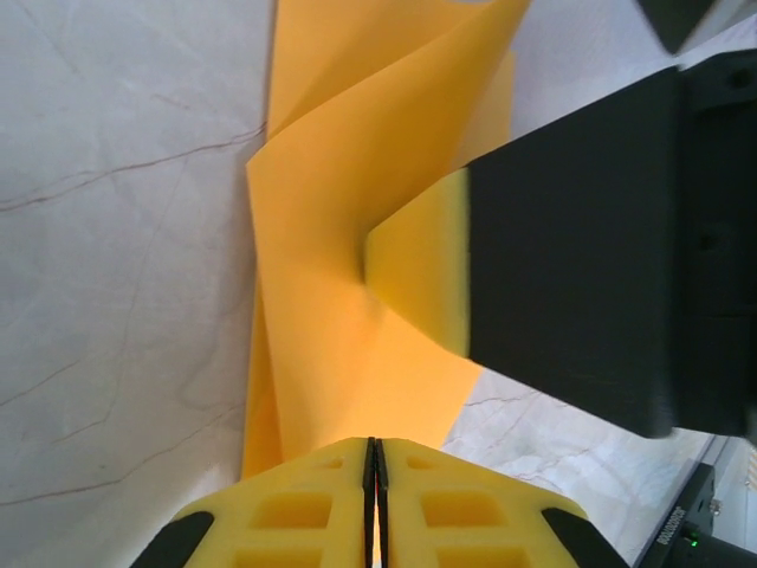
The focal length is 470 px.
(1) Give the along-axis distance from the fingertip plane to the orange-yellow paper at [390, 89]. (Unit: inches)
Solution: 2.4
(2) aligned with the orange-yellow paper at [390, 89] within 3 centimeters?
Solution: No
